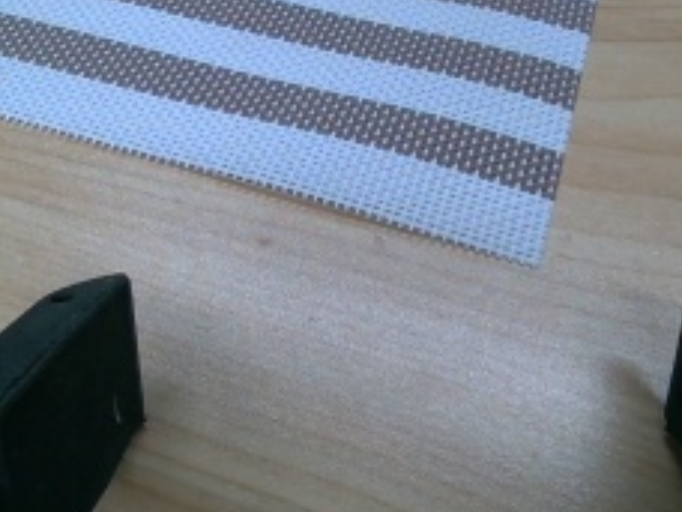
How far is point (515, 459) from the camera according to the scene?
0.318ft

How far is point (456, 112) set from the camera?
0.13 meters

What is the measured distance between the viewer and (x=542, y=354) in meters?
0.10

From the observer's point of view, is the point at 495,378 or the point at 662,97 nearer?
the point at 495,378

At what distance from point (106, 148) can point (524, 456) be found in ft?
0.31

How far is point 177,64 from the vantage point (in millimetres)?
136

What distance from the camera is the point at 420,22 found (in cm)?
14.2

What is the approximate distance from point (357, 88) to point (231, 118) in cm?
2.6

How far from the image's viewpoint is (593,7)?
145 millimetres

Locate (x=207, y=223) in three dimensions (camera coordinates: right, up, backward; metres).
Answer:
(-0.024, 0.006, -0.118)

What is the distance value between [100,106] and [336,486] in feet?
0.29

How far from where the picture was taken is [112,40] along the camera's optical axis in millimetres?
140

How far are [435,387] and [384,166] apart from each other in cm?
4.4

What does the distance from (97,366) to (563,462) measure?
6.8 cm

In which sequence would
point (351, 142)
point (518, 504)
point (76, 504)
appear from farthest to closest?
1. point (351, 142)
2. point (518, 504)
3. point (76, 504)

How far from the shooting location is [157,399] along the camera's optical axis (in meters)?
0.10

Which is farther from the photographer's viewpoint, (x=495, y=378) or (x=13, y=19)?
(x=13, y=19)

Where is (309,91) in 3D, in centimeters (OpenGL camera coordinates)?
(-0.6, 3.3, -13.2)

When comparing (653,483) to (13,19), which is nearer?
(653,483)

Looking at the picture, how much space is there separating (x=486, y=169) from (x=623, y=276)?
0.103ft

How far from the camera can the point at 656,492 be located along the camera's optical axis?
9.4cm

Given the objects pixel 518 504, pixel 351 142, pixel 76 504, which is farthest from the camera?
pixel 351 142

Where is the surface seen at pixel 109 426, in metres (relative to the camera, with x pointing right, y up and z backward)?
(-0.028, -0.020, -0.078)
